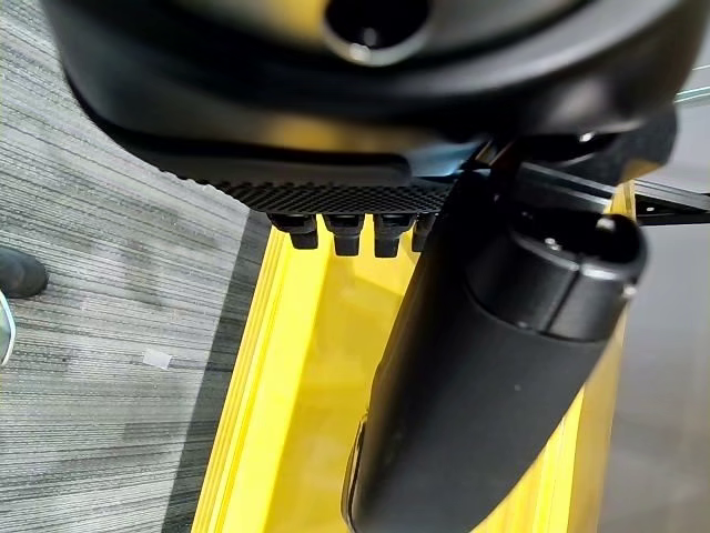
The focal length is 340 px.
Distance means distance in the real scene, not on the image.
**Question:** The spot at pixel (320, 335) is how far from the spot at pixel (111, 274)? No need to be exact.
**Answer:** 31cm.

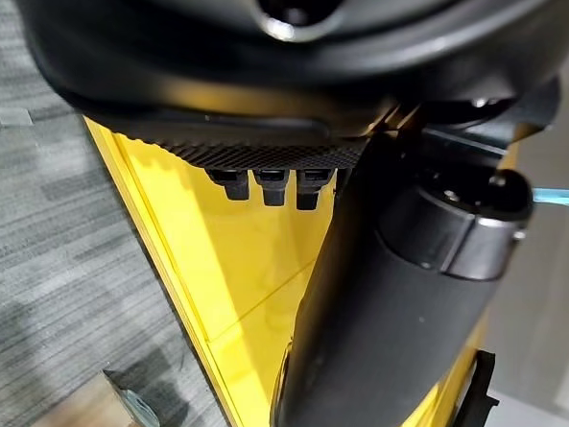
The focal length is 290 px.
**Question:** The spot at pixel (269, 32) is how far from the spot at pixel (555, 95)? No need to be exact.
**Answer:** 5cm.

